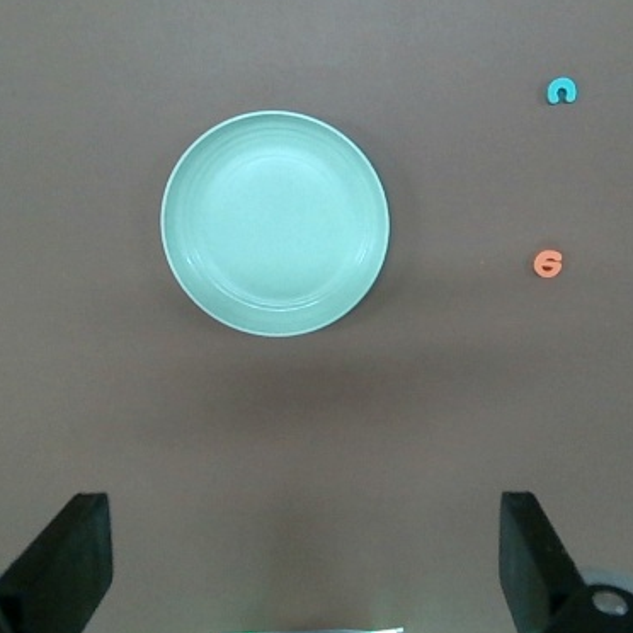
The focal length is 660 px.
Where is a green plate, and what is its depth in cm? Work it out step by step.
Position in the image: (278, 225)
Edges: (160, 223), (390, 223)
Size in pixels = 390 − 160 = 230 px
Physical size ≈ 19.9 cm
Distance = focal length × physical size ÷ size in pixels = 660 × 19.9 ÷ 230 = 57.1 cm
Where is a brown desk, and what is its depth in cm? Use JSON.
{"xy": [5, 46], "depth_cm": 56.0}
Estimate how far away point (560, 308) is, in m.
0.614
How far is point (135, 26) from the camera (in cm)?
55.8
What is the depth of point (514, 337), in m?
0.620
